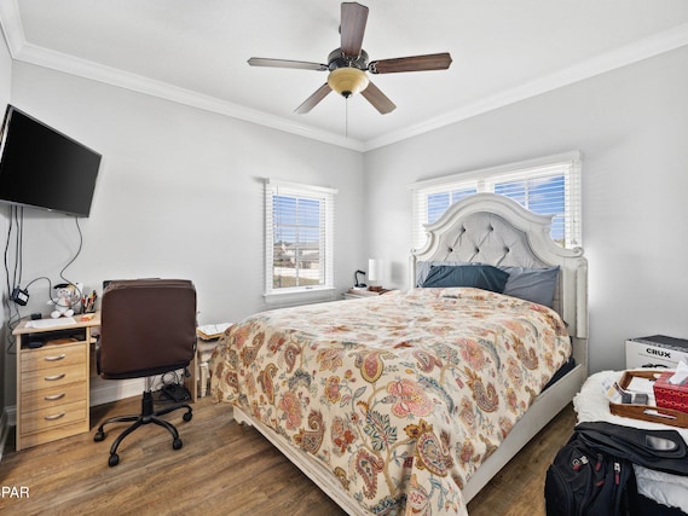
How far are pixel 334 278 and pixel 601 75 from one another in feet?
10.8

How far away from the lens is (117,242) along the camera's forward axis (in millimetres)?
2938

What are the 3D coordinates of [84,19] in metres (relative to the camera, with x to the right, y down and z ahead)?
(-1.73, -1.58, 2.27)

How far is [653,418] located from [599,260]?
1.88 meters

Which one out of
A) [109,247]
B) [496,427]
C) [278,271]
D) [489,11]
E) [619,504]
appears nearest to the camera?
[619,504]

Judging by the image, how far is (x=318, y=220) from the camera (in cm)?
453

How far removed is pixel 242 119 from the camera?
373 centimetres

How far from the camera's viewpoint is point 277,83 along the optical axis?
3.19 m

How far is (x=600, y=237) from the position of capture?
117 inches

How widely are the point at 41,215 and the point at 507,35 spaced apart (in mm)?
3676

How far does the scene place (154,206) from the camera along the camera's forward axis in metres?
3.14

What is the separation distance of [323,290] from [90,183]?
107 inches

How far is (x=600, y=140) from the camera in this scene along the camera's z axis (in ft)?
9.77

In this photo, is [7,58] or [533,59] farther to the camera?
[533,59]

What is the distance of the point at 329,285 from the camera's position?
15.1 feet

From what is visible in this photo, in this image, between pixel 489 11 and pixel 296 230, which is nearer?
pixel 489 11

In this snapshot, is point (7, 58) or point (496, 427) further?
point (7, 58)

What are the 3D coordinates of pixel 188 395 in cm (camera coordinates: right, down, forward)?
(-135, 118, 299)

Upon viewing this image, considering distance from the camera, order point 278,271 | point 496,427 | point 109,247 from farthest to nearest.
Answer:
point 278,271, point 109,247, point 496,427

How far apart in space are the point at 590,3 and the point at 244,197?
3.14 m

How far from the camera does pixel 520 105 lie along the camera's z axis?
3445 millimetres

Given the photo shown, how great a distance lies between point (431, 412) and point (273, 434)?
1.10 metres

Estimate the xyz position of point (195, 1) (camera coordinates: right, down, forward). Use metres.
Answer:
(-0.92, -1.58, 2.14)
